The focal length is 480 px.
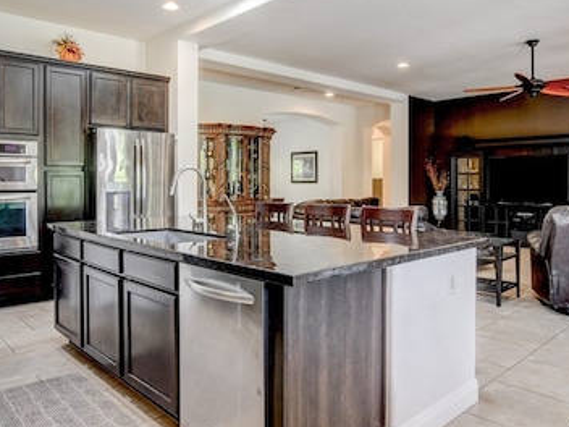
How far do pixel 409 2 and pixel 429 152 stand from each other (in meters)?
5.57

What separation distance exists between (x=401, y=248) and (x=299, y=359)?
0.73 metres

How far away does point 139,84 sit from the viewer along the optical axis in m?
5.20

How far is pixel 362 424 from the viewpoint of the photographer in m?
1.99

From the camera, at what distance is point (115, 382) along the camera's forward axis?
2867 mm

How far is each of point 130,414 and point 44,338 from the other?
1527 mm

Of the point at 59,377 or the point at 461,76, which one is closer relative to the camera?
the point at 59,377

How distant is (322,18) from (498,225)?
5.59m

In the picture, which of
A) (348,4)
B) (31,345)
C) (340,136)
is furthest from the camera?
(340,136)

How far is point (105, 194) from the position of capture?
4.87m

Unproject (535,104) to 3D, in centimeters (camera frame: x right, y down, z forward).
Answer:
(441, -192, 826)

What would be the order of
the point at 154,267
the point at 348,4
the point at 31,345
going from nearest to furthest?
the point at 154,267 < the point at 31,345 < the point at 348,4

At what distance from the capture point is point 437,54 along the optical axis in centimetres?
605

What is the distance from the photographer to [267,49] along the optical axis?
584 centimetres

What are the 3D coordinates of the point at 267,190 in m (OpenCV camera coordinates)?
(-0.31, -0.46, 9.21)

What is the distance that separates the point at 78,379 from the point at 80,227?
926 mm

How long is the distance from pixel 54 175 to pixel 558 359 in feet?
14.8

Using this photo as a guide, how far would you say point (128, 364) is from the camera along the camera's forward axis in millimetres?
2556

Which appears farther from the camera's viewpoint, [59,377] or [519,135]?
[519,135]

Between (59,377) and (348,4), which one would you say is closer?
(59,377)

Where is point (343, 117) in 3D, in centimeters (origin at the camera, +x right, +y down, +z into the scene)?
(129, -210, 1032)

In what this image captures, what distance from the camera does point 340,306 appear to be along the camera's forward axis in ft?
6.06

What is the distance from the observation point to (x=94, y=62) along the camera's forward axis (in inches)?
213
